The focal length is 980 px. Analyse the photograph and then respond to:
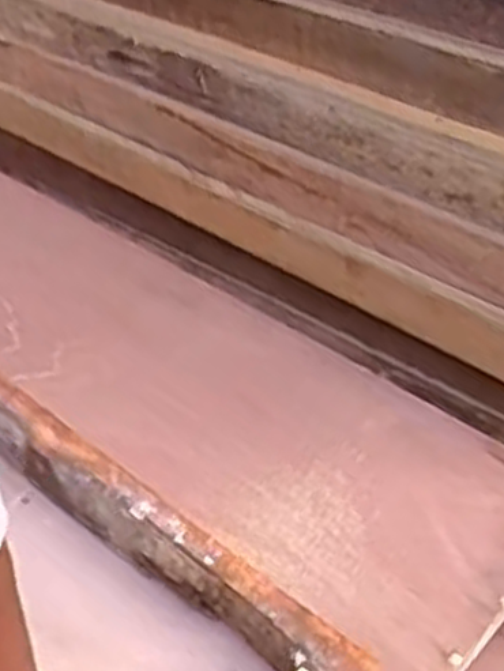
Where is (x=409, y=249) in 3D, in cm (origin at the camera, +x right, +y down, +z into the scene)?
(13.8, -7.5, 84.6)

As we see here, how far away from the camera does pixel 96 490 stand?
741 millimetres

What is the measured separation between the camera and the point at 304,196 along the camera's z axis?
90.8 centimetres

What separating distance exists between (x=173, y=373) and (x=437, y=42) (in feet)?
1.314

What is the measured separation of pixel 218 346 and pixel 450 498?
28.6 centimetres

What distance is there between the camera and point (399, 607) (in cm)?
72.9

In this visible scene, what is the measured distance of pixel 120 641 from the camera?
703 mm

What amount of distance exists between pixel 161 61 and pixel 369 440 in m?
0.429

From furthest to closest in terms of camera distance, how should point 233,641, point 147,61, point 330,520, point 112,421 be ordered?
point 147,61, point 112,421, point 330,520, point 233,641

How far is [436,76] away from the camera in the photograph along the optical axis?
30.22 inches

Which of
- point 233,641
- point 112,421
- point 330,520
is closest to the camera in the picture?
point 233,641

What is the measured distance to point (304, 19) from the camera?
83.5cm

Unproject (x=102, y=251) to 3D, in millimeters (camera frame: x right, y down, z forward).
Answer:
(-173, -100, 1149)

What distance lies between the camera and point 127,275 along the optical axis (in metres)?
1.106

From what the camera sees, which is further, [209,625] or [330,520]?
[330,520]

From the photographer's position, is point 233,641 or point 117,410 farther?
point 117,410

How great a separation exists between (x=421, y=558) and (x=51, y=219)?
25.95 inches

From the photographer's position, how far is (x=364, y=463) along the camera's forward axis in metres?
0.836

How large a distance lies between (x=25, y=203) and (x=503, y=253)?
665 mm

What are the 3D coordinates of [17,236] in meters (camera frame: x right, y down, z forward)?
(-0.273, -0.118, 1.153)

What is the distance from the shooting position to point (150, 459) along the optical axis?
848mm

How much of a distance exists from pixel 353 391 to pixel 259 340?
12.0 centimetres
